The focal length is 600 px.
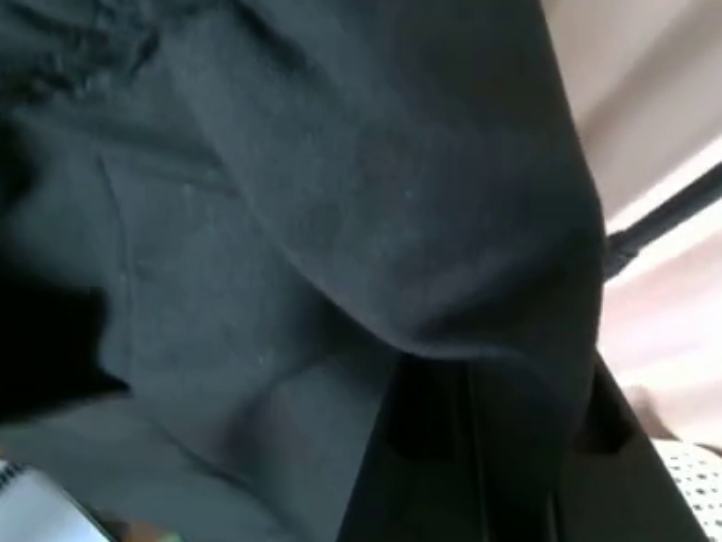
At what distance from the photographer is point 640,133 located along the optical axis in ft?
2.13

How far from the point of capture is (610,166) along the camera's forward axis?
704mm

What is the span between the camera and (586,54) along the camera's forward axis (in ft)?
2.09

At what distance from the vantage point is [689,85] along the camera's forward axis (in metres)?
0.57

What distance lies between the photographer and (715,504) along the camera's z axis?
949mm

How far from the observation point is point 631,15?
57.3 cm

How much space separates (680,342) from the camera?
0.79 m

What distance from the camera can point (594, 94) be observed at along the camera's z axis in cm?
66.7

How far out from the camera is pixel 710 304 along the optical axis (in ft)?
2.31

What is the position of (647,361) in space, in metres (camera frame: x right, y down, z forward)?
(0.439, 0.137, 0.863)

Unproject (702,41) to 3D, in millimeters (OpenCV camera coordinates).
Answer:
(326, -220, 539)

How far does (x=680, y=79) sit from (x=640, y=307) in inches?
13.69

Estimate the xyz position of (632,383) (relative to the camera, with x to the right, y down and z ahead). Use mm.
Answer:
(444, 182, 922)
